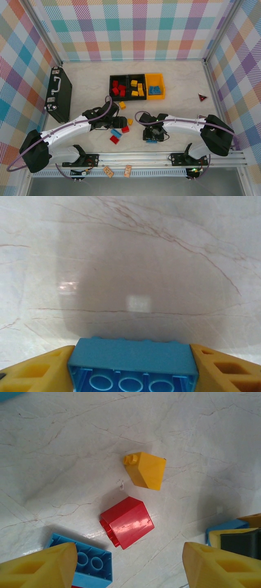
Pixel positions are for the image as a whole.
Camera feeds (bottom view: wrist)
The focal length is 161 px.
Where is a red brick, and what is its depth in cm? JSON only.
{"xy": [127, 522], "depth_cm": 14.8}
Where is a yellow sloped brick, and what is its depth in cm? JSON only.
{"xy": [146, 469], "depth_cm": 14.9}
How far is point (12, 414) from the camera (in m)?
0.129
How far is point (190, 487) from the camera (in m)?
0.214
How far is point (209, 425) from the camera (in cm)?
21.4
